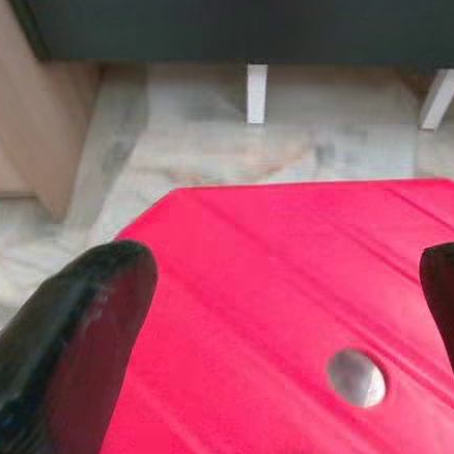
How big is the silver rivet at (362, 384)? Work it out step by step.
True span ≈ 3.1 cm
Edges: (334, 356), (379, 401)
Apparent span = √((379 − 334)² + (401 − 356)²) = 64 px
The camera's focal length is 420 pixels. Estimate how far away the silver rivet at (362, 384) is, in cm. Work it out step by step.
Depth = focal length × true span / apparent span = 420 × 3.1 / 64 = 20.3 cm
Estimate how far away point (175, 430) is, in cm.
19.7
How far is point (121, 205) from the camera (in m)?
0.818
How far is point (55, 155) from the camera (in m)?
0.759
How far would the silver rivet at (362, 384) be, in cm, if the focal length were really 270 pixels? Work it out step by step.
Depth = focal length × true span / apparent span = 270 × 3.1 / 64 = 13.1 cm
